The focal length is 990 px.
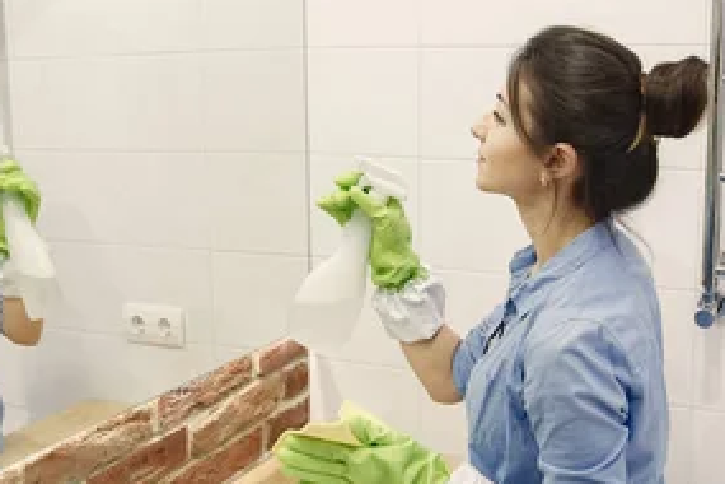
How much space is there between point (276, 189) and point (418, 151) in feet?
0.92

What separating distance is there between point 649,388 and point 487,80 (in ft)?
2.30

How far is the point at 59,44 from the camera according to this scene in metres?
1.33

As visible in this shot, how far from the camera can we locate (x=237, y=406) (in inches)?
67.8

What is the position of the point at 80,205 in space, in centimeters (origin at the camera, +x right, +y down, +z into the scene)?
(-39, -5, 137)

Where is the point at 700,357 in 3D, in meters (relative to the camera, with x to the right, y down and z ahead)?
(0.54, 0.18, 1.58)

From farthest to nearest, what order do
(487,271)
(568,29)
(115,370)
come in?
(487,271)
(115,370)
(568,29)

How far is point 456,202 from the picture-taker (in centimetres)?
172

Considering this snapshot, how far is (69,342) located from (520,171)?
65cm

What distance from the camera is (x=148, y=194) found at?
1548mm

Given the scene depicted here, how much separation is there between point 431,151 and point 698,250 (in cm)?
47

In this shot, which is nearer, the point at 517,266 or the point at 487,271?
the point at 517,266

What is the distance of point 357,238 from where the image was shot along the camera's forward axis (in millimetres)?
1418

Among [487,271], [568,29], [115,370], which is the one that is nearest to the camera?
[568,29]

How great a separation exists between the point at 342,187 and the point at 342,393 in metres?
0.63

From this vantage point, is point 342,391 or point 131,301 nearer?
point 131,301

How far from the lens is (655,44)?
1.53m

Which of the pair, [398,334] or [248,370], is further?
[248,370]

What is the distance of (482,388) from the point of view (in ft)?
3.97

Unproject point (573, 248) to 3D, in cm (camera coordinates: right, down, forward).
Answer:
(25, 1, 118)

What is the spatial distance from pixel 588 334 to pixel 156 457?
75cm

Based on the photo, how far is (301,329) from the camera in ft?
4.75

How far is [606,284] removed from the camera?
1.14 metres
